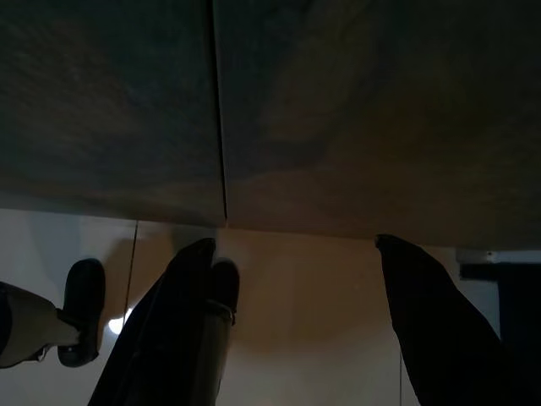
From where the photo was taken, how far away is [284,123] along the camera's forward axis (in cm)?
15.1

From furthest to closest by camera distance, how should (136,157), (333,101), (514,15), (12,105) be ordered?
(136,157), (12,105), (333,101), (514,15)

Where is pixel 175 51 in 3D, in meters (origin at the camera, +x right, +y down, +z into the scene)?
(-0.029, -0.046, 0.104)

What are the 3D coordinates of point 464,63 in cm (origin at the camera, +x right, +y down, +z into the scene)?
(5.8, -4.1, 10.0)

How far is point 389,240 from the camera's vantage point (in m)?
0.10

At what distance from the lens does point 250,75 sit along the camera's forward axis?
115 millimetres

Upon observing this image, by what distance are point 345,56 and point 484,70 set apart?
1.74 inches

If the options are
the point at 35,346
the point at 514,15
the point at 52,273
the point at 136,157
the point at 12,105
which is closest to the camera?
the point at 514,15

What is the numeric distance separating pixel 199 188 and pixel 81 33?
0.679ft

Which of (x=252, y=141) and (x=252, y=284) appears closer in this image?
(x=252, y=141)

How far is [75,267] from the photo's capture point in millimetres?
628

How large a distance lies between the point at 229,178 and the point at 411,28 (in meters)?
0.18

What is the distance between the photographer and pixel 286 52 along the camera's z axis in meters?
0.10

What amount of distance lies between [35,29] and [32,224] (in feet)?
2.18

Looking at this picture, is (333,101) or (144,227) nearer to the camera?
(333,101)

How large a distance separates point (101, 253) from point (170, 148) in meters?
0.55

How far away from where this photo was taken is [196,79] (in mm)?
120

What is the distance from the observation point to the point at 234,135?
0.551ft

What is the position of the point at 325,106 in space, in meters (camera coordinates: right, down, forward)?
(0.022, -0.036, 0.132)

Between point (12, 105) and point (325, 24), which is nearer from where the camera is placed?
point (325, 24)

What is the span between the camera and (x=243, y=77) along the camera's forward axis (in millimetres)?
116

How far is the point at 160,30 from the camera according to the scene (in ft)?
0.31

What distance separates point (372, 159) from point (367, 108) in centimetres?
6.0
